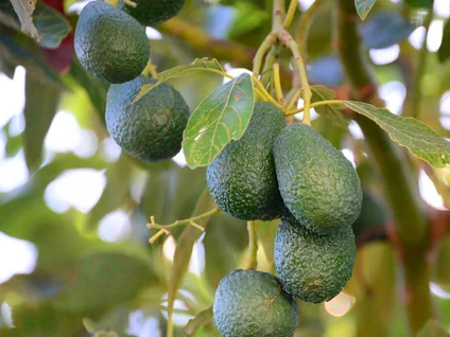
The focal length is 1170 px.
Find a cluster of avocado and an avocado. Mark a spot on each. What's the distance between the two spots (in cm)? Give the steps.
Cluster of avocado: at (301, 230), depth: about 91.6 cm
Avocado: at (249, 170), depth: about 89.8 cm
Gap across the image: about 6.1 cm
Depth gap = 91.6 - 89.8 = 1.8 cm
Total distance = sqrt(gap across the image^2 + depth gap^2) = sqrt(6.1^2 + 1.8^2) = 6.4 cm
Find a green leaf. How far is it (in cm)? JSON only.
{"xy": [412, 136], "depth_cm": 92.7}
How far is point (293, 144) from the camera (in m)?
0.88
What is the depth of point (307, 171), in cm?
86.7
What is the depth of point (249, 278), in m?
0.94
